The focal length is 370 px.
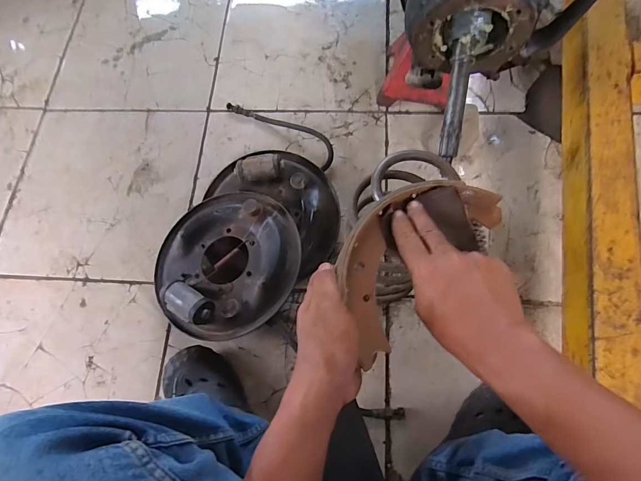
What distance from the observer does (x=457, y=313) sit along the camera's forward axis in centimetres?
29.1

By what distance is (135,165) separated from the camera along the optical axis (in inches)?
31.52

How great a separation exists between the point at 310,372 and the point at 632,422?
8.20 inches

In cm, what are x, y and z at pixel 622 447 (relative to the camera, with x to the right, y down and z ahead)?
(18.2, 12.4, 22.1)

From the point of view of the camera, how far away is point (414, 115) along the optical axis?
0.803 m

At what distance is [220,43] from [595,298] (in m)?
0.922

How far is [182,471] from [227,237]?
17.96 inches

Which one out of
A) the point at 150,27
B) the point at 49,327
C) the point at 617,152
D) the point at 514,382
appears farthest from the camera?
the point at 150,27

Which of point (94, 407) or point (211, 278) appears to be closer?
point (94, 407)

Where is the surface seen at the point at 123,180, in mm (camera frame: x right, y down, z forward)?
(-427, -129, 792)

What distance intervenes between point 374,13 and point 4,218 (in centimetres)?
96.0

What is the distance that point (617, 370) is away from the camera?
0.475m

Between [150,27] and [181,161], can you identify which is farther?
[150,27]

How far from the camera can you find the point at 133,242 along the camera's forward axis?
74.7cm

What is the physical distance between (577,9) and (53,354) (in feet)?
3.247

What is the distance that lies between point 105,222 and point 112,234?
3.5 centimetres

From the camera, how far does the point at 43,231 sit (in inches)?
30.42

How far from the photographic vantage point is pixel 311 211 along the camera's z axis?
698 mm

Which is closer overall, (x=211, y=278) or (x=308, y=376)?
(x=308, y=376)

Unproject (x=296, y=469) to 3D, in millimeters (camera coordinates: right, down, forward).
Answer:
(-17, 166, 264)

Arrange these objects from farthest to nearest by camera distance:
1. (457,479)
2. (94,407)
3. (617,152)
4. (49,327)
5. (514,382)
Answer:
1. (49,327)
2. (617,152)
3. (457,479)
4. (94,407)
5. (514,382)

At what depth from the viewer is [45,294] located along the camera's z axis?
73.4 cm

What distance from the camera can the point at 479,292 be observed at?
29.0 centimetres
